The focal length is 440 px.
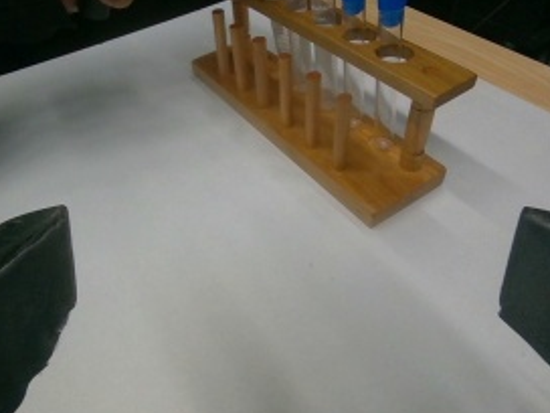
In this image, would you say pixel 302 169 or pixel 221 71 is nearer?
pixel 302 169

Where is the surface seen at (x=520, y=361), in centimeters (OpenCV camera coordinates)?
(12.2, 7.7, 22.9)

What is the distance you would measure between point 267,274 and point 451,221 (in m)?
0.124

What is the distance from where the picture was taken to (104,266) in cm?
27.2

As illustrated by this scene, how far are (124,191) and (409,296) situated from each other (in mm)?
206

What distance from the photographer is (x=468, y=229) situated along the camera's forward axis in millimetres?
286

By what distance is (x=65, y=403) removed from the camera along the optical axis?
8.49 inches

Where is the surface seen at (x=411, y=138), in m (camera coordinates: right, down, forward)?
(0.085, -0.043, 0.282)

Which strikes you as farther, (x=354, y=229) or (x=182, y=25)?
(x=182, y=25)

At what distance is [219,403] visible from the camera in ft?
0.707

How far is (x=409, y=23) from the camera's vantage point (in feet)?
1.690

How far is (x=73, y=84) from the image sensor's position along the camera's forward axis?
419 mm

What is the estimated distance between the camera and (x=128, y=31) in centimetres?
51.6

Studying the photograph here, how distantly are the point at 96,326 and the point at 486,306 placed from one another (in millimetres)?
217

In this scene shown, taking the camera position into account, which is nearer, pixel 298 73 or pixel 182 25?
pixel 298 73

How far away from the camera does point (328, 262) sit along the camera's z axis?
0.271 metres

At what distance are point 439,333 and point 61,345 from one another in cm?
20.5
